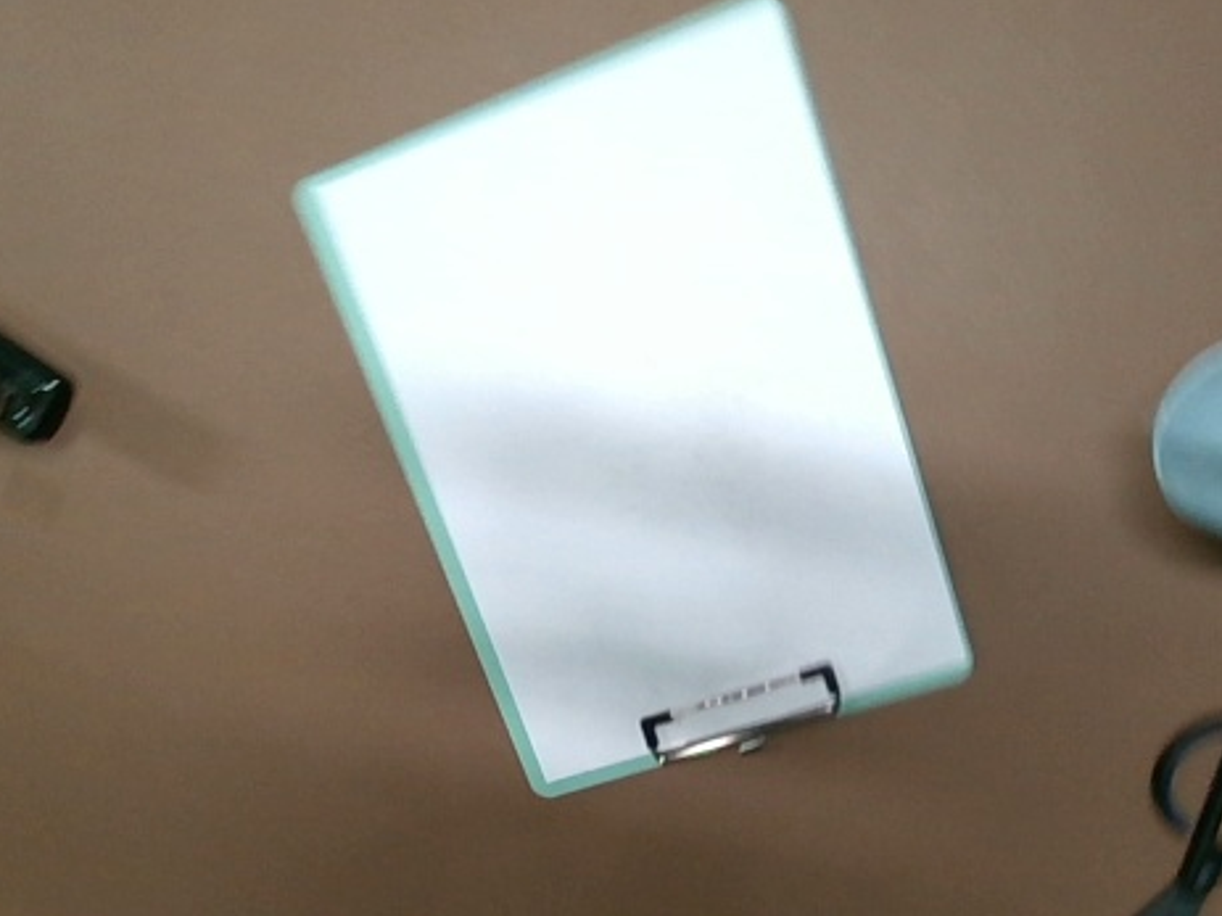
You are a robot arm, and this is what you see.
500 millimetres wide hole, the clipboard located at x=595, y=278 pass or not yes
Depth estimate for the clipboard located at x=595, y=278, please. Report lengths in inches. 17.6 inches
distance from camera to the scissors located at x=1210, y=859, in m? 0.487 metres
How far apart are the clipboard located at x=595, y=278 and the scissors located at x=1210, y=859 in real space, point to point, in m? 0.399 metres
